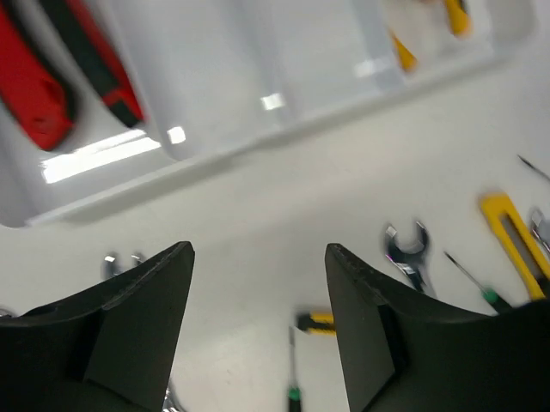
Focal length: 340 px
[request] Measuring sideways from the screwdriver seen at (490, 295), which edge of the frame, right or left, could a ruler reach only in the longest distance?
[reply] left
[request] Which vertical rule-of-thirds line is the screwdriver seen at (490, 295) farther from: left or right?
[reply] left
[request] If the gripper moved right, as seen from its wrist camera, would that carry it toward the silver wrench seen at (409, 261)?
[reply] yes
